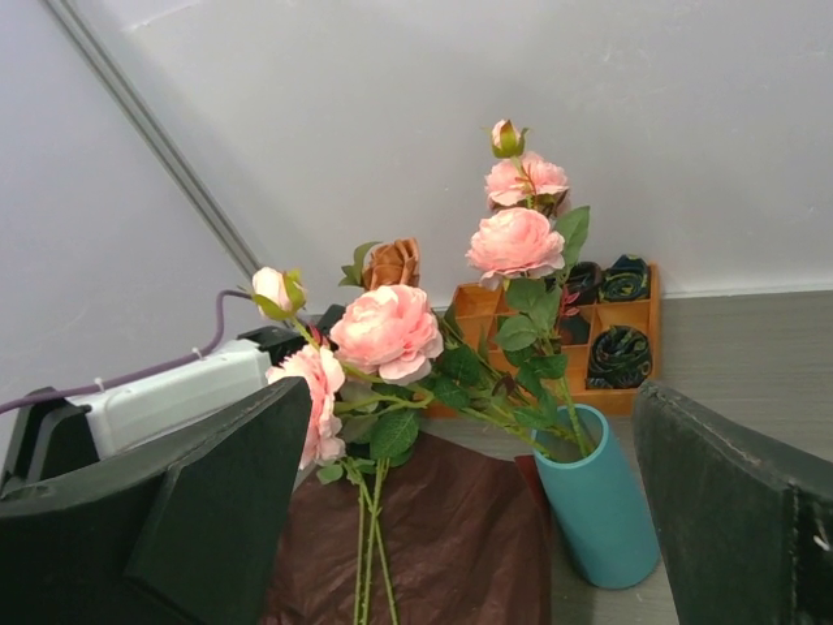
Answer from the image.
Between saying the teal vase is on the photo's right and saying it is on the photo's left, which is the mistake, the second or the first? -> the second
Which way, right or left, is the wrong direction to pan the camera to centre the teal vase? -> left
